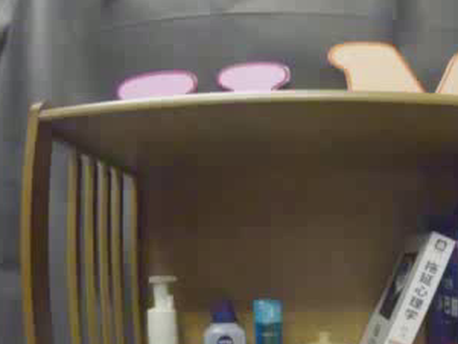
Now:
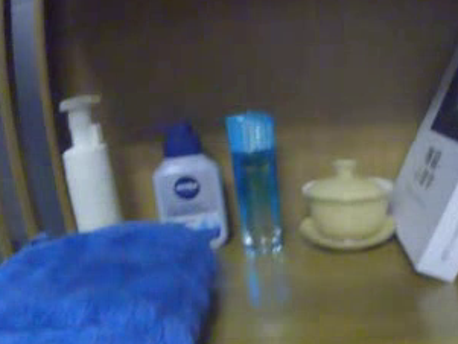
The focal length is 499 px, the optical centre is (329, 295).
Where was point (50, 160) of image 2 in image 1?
[135, 313]
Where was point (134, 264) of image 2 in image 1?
out of view
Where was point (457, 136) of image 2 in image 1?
[388, 316]
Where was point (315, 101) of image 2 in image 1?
[308, 290]
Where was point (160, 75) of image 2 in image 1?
[211, 266]
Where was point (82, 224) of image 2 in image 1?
out of view
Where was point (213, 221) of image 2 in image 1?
out of view
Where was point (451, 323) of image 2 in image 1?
out of view
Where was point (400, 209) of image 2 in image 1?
out of view
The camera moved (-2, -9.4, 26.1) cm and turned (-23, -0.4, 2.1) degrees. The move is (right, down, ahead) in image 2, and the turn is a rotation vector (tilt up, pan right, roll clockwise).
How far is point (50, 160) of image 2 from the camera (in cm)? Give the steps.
Match in image 1: (135, 313)
Lens distortion: too large to triangulate
Depth ≈ 42.4 cm
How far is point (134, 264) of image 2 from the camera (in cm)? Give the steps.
Match in image 1: out of view, so can't triangulate
Depth ≈ 28.8 cm
